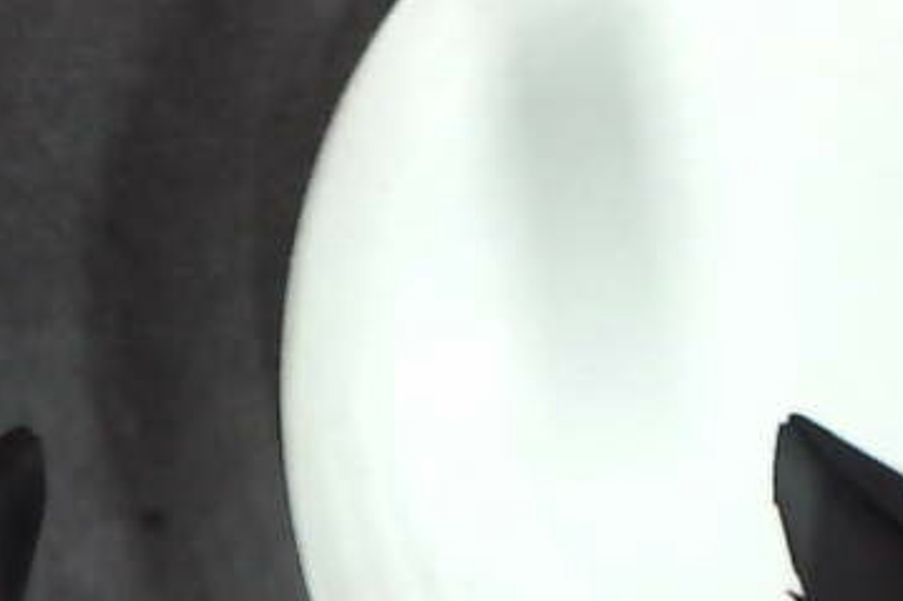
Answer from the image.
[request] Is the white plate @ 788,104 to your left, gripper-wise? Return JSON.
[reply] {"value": false}
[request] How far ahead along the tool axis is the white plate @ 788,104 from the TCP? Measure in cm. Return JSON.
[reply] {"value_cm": 10.6}
